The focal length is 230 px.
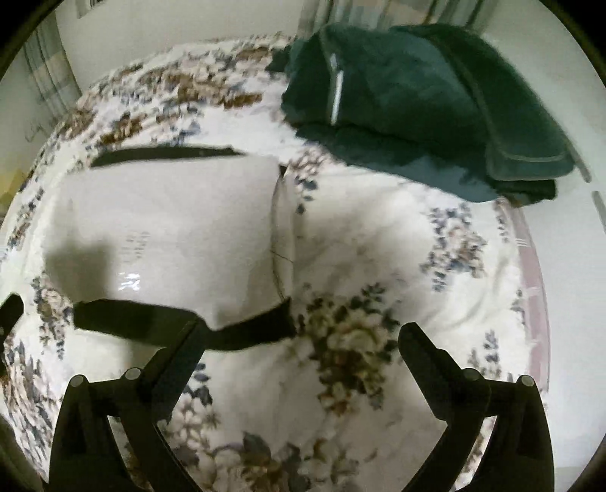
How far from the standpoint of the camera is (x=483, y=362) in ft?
1.050

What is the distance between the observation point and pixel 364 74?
0.325m

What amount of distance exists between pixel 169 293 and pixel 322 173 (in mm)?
325

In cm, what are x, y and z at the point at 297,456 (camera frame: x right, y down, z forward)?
(-0.4, 27.9, 24.1)

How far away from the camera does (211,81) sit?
471 mm

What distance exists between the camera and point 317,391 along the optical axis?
0.925 ft

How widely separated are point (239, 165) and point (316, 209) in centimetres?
19.0

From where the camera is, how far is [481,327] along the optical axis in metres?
0.345

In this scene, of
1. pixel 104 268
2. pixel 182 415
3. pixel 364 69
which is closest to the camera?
pixel 104 268

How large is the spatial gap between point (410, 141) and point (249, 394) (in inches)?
19.79

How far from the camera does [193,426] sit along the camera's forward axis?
237mm

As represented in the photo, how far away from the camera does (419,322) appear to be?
33.4 centimetres

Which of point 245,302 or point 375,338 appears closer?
point 245,302

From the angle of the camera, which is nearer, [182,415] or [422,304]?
[182,415]

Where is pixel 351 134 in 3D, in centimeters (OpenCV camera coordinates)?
(9.5, -22.9, 38.3)

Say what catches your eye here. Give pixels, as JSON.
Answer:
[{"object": "black band", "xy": [151, 322]}]

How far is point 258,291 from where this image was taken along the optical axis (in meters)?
0.191

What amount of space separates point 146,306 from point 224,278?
88mm
